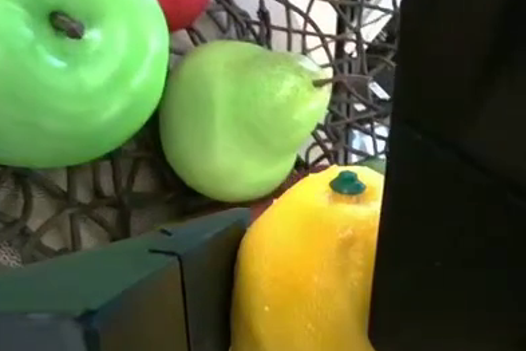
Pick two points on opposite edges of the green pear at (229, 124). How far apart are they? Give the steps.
True size ≈ 6.4 cm
Endpoints: (192, 186), (275, 51)
Apparent size = √((275 − 192)² + (186 − 51)²) = 158 px
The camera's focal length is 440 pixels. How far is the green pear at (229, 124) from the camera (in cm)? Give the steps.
Distance from the camera = focal length × true size / apparent size = 440 × 6.4 / 158 = 17.8 cm
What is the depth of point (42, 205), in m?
0.154
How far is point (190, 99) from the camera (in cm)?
16.5
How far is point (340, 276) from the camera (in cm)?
7.5
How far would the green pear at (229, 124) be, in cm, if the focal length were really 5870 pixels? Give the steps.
Distance from the camera = focal length × true size / apparent size = 5870 × 6.4 / 158 = 237.8 cm
